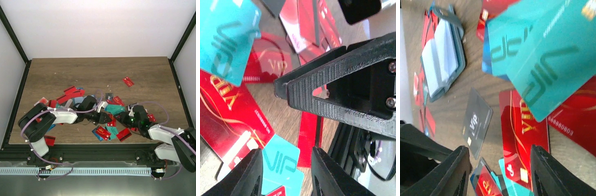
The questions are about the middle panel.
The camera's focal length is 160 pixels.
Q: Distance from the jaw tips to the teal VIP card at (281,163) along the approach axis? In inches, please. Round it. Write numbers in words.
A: two inches
